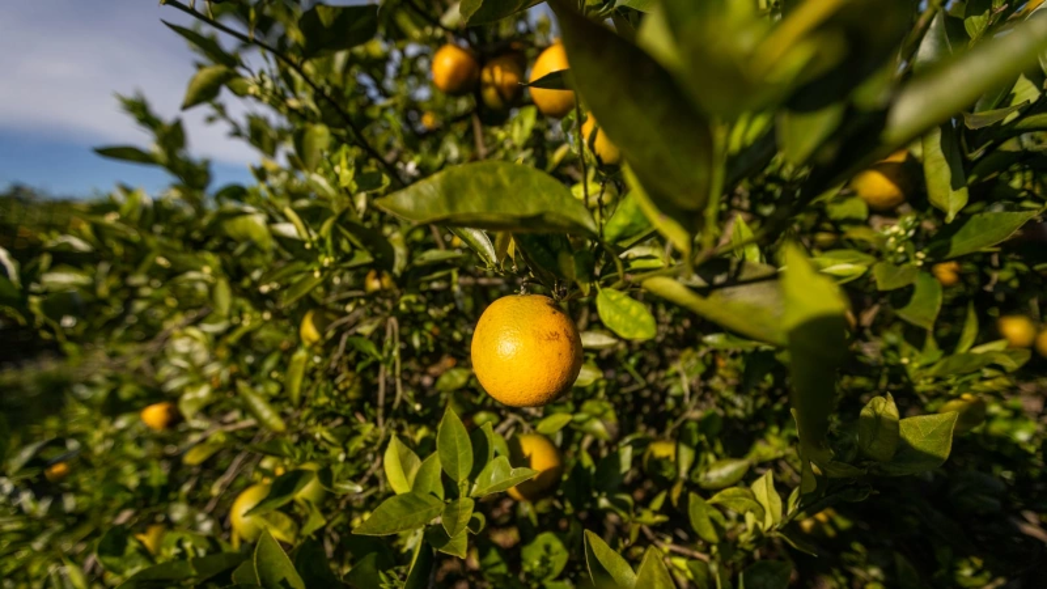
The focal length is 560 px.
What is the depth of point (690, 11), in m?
0.192
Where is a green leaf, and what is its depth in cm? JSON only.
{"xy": [492, 200], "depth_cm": 25.3}
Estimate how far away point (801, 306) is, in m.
0.193
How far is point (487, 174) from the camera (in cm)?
25.9
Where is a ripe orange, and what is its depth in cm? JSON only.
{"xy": [526, 351], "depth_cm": 36.4}
